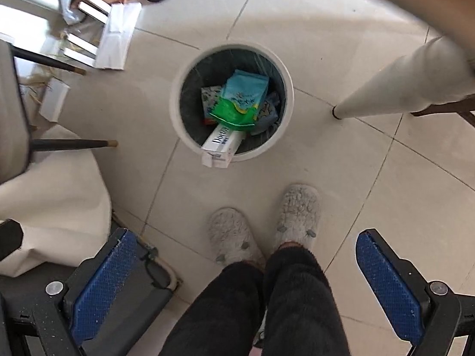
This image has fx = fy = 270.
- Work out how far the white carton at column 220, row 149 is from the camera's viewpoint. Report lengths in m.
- 0.465 m, roughly.
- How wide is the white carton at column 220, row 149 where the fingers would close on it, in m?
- I'd say 0.059 m.
